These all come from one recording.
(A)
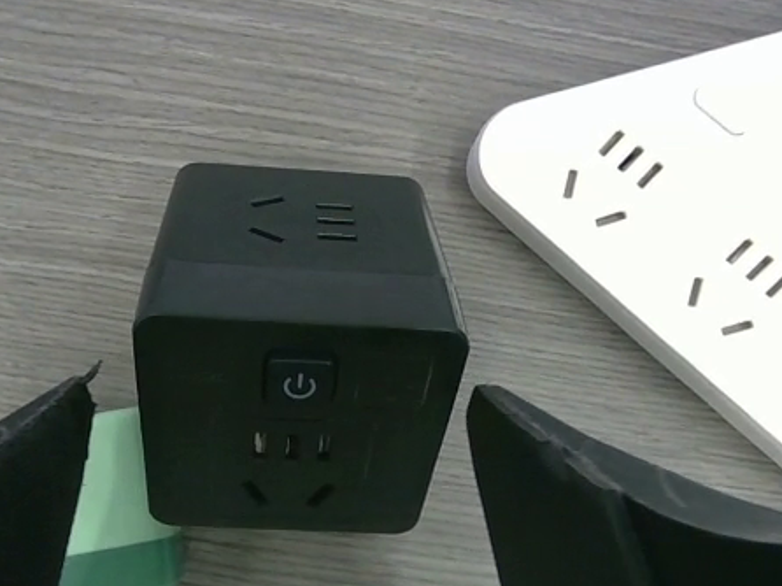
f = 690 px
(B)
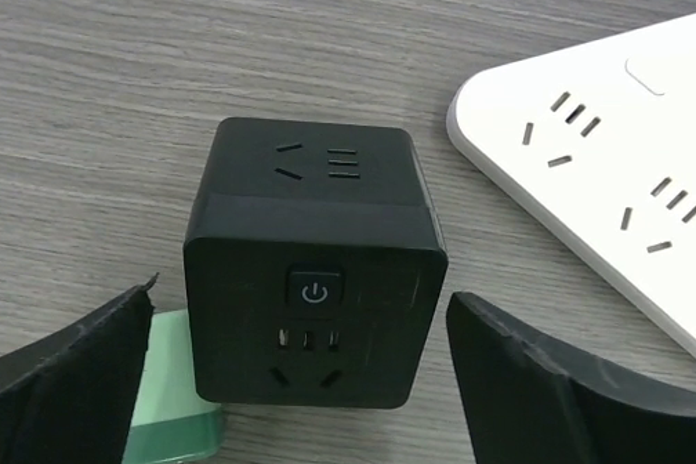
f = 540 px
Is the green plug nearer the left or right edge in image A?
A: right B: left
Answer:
B
